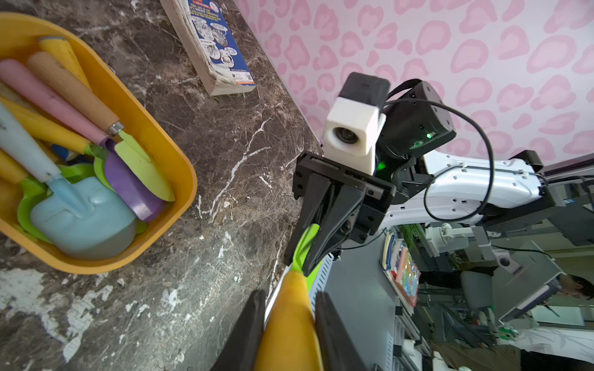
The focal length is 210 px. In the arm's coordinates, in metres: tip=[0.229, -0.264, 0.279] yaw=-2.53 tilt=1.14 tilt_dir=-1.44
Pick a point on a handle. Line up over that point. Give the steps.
Handle: pixel (289, 321)
Where the gripper would land: (141, 298)
Error right in the image ≈ -0.017 m (as if seen from straight overhead; perspective puts the point's pixel right of the landing spot)
Error up in the image ≈ -0.005 m
Image right, in the arm's axes = (cos(yaw), sin(yaw)) = (cos(-2.53), sin(-2.53)) = (-0.819, -0.574)
Image up, in the arm's axes = (-sin(yaw), cos(yaw)) = (0.574, -0.819)
Move = error right * image right + error up * image up = -0.017 * (-0.819, -0.574) + (-0.005) * (0.574, -0.819) = (0.011, 0.014) m
New position = tip + move = (0.229, -0.264) + (0.011, 0.014) = (0.240, -0.250) m
Distance to move = sqrt(0.011^2 + 0.014^2) = 0.018 m
Lined up to begin with (within 0.02 m)? 0.018 < 0.02, so yes
